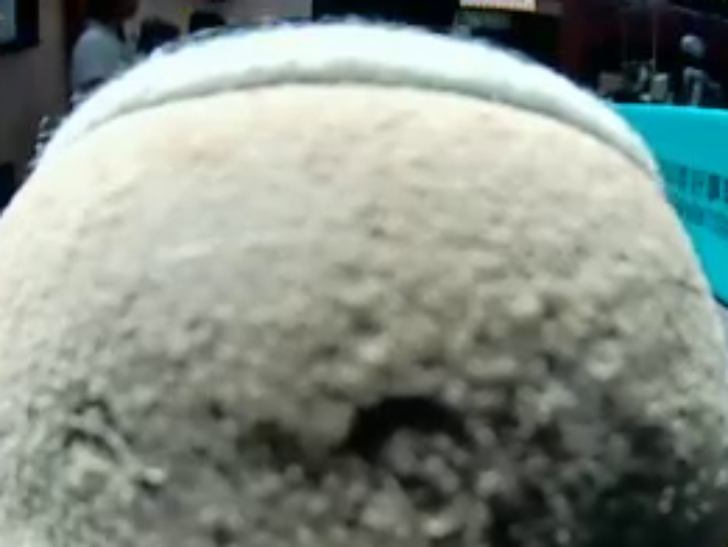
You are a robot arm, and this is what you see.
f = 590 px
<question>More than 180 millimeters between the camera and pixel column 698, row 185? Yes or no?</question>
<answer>yes</answer>
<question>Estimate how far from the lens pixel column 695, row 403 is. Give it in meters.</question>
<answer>0.045</answer>
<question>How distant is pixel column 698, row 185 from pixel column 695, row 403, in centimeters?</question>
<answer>43.3</answer>
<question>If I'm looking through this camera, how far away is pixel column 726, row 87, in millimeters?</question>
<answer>4293</answer>
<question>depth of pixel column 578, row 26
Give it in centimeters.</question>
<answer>495.0</answer>
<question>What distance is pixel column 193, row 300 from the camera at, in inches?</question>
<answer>1.6</answer>
